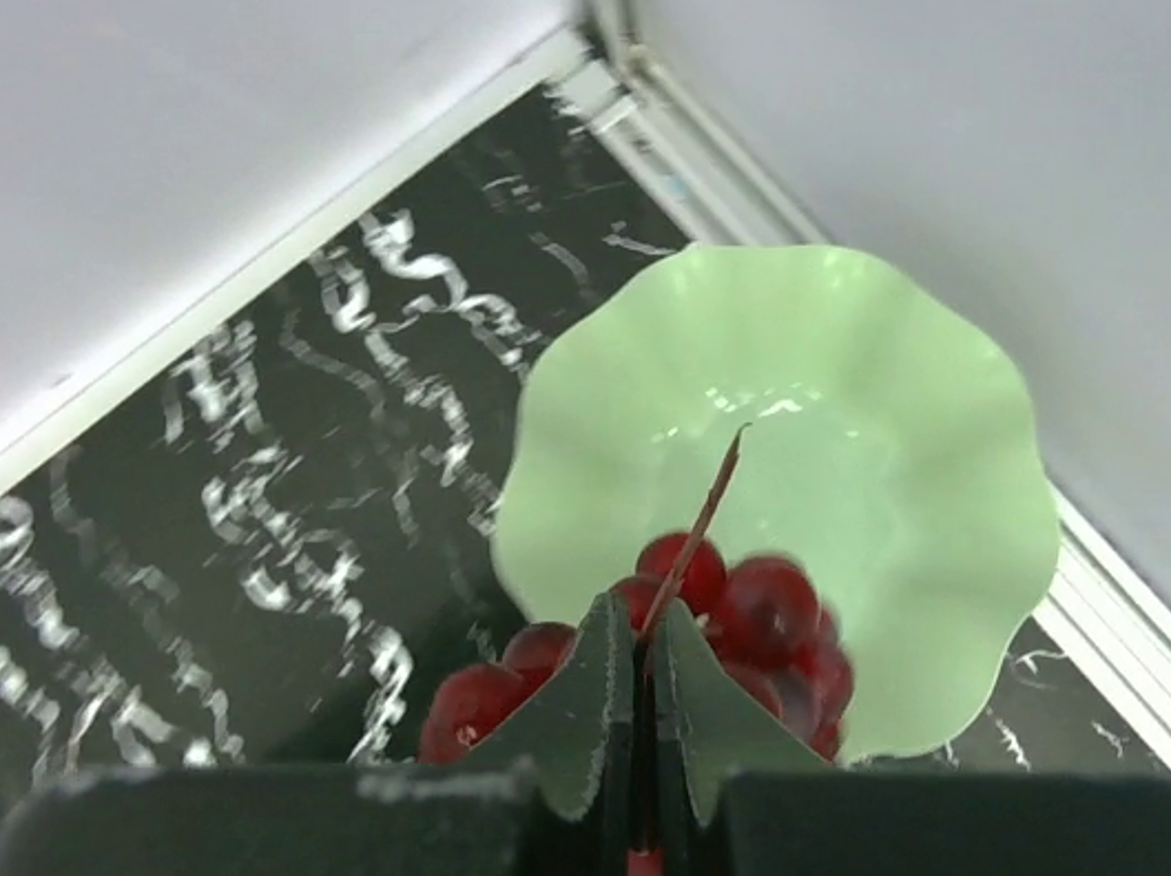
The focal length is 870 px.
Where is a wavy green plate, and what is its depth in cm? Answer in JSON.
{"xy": [890, 432], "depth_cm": 39.5}
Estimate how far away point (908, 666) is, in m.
0.36
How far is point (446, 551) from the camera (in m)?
0.42
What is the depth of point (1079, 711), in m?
0.38
